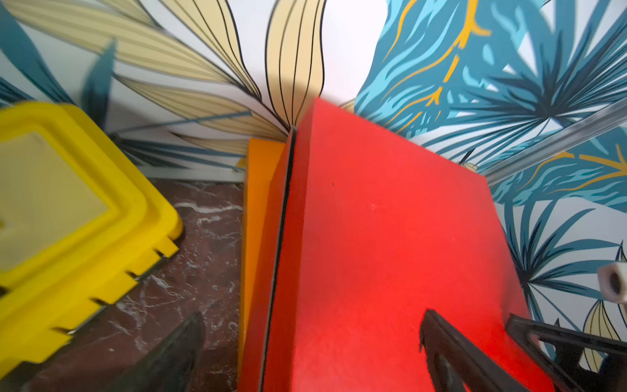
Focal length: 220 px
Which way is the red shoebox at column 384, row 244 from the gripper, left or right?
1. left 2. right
2
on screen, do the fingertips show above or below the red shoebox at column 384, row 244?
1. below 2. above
1
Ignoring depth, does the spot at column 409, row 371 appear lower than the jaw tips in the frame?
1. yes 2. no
1
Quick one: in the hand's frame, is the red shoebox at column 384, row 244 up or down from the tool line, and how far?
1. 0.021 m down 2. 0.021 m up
1
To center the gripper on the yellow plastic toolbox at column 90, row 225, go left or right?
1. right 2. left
2
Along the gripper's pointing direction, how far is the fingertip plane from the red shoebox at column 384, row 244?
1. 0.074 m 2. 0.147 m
1
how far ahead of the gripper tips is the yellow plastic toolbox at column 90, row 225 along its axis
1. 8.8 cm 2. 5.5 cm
1
